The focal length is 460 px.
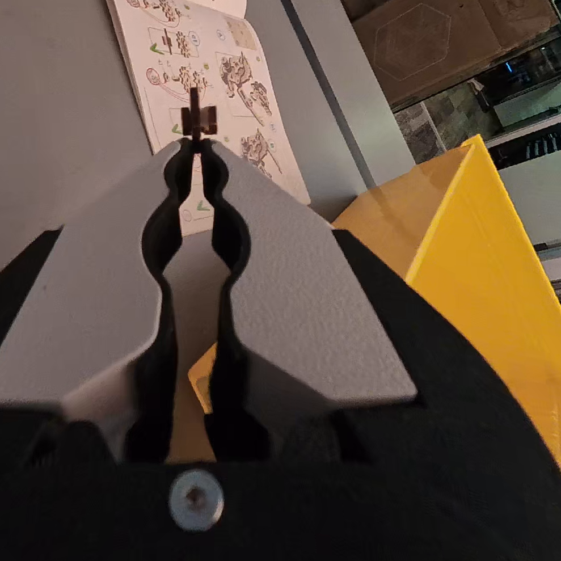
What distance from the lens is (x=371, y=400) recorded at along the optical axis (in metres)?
0.072

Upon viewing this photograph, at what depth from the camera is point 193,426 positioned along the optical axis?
21.2 centimetres

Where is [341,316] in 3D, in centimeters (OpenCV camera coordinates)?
(0.9, 0.5, 8.3)

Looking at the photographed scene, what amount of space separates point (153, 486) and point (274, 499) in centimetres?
1.3

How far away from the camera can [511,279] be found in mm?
406

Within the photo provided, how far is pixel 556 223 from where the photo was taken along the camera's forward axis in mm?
3974

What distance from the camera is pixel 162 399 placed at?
19.6cm

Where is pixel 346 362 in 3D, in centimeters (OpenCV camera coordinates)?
(0.9, 1.1, 7.6)

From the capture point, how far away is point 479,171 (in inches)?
14.58

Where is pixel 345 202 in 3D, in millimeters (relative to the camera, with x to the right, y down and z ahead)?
(52, -70, 393)

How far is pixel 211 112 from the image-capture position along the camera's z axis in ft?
0.471

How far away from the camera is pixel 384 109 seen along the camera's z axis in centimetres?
54.5

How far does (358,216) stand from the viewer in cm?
32.4
